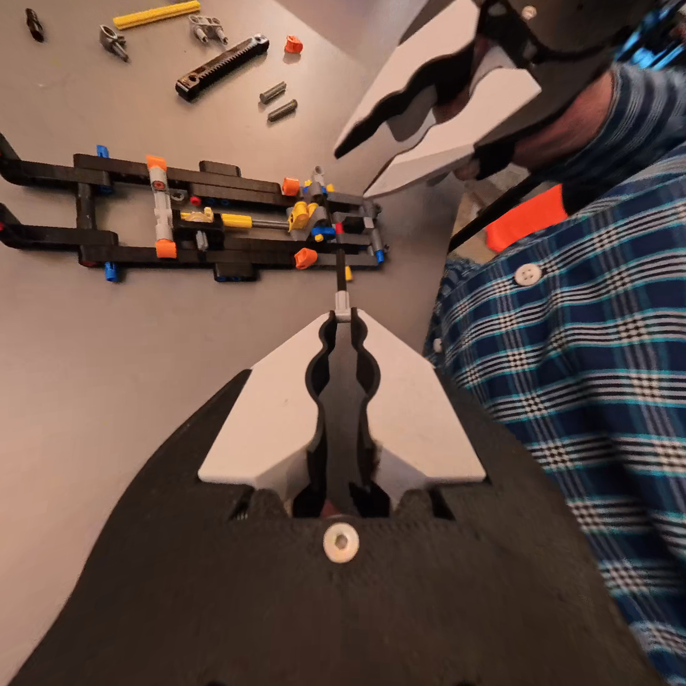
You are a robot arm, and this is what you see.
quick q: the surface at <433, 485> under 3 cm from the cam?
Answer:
No
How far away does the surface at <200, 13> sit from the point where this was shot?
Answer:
Roughly 21.6 cm
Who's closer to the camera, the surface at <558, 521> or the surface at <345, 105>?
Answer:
The surface at <558, 521>
